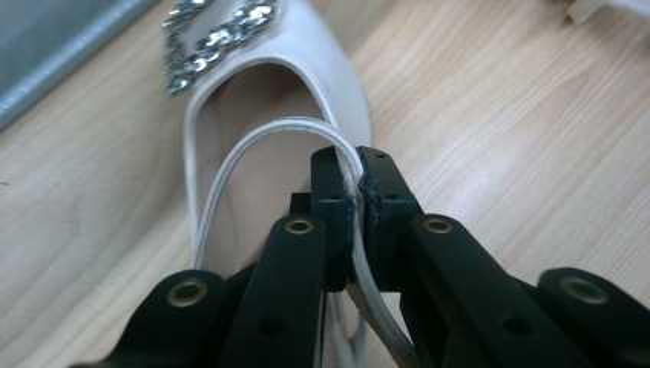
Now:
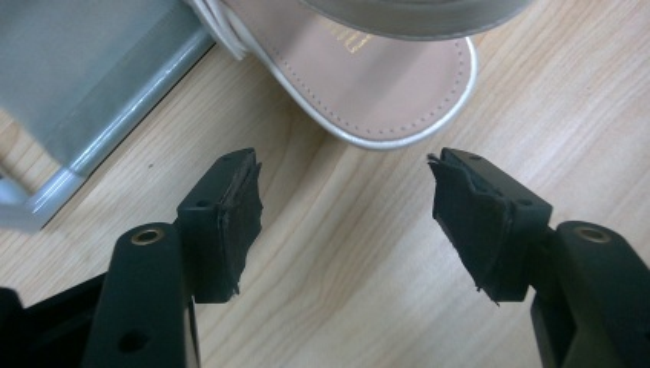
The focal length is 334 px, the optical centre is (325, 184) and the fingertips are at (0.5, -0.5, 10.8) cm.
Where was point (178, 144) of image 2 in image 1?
[38, 164]
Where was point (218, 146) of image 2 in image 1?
[82, 168]
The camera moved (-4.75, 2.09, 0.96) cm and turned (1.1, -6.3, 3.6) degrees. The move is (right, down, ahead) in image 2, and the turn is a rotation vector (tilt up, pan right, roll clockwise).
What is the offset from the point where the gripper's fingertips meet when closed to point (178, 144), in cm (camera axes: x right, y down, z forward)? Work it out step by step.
In image 1: (38, 164)
Lens distortion: small
With the camera's turn undone = (38, 164) rotated by (-1.1, 6.3, -3.6) degrees = (96, 187)
Shift in x = 96 - 178 = -82 px
Pixels from centre = 96 - 325 = -229 px
Depth = (focal length * move right - pixels from centre * move ahead) / shift = (334 * (-4.75) - (-229) * 0.96) / (-82) = (-1586.5 - (-219.84)) / (-82) = -1366.66 / (-82) = 16.7 cm
Right of the camera = (x - centre x) * depth / focal length = (178 - 325) * 16.7 / 334 = -7.4 cm
Down from the camera = (y - centre y) * depth / focal length = (144 - 184) * 16.7 / 334 = -2.0 cm
From the fingertips = (right, down, depth) - fingertips = (-7.4, -2.0, 16.7) - (0.5, -0.5, 10.8) = (-7.9, -1.5, 5.9) cm
Between the fingers? no
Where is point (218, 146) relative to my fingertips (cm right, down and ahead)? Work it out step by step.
In image 1: (82, 168)
Lens distortion: small
With the camera's turn undone = (82, 168) rotated by (-1.1, 6.3, -3.6) degrees = (134, 188)
Shift in x = 134 - 218 = -84 px
Pixels from centre = 134 - 325 = -191 px
Depth = (focal length * move right - pixels from centre * move ahead) / shift = (334 * (-4.75) - (-191) * 0.96) / (-84) = (-1586.5 - (-183.36)) / (-84) = -1403.14 / (-84) = 16.7 cm
Right of the camera = (x - centre x) * depth / focal length = (218 - 325) * 16.7 / 334 = -5.3 cm
Down from the camera = (y - centre y) * depth / focal length = (146 - 184) * 16.7 / 334 = -1.9 cm
From the fingertips = (right, down, depth) - fingertips = (-5.3, -1.9, 16.7) - (0.5, -0.5, 10.8) = (-5.8, -1.4, 5.9) cm
Between the fingers? no
